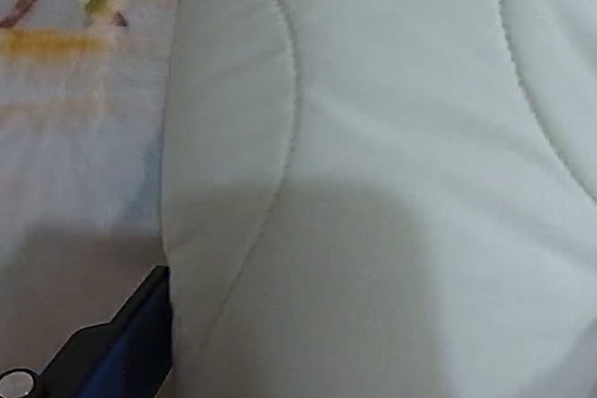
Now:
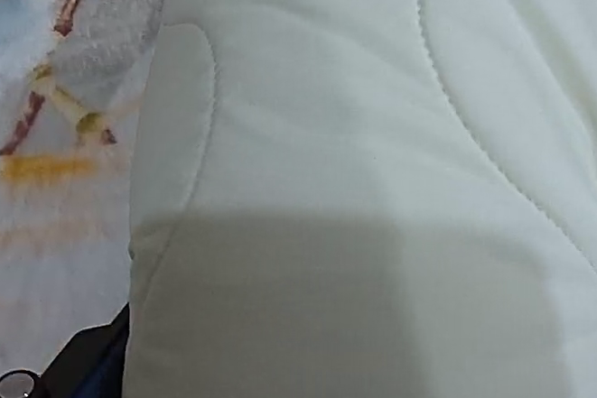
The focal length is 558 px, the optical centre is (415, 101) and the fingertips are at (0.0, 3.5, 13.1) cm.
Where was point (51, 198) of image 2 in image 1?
[56, 75]
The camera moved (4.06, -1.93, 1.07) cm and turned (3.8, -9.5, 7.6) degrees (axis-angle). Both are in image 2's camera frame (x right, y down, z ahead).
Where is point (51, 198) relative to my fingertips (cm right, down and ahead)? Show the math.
Match in image 1: (56, 75)
Lens distortion: too large to triangulate
Depth by eye: about 17.8 cm
Right of the camera: about -13.9 cm
Down from the camera: about 3.7 cm
Offset = (right, down, depth) - fingertips = (-13.9, 3.7, 17.8) - (0.0, 3.5, 13.1) = (-13.9, 0.2, 4.7) cm
Between the fingers? no
